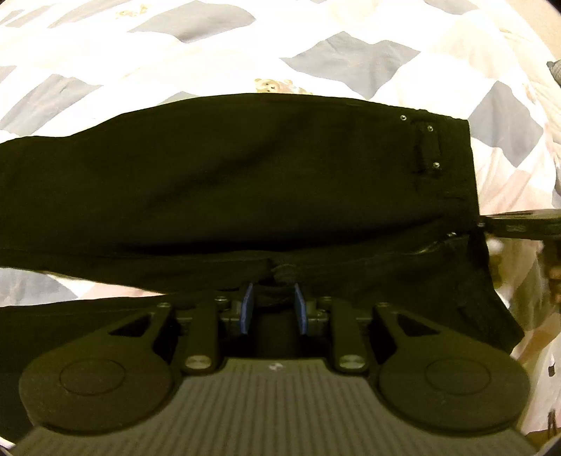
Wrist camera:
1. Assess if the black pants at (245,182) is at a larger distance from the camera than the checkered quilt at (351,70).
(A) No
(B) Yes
A
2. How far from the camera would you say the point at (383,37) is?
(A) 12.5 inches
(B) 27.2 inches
A
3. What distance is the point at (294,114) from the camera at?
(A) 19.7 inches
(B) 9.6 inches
B
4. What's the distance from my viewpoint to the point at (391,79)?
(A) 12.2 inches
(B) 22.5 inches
A
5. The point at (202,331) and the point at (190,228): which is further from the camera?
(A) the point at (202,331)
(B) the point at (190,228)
B
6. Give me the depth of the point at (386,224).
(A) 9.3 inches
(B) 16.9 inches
A
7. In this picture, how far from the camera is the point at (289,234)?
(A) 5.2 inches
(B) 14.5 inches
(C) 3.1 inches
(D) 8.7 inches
D
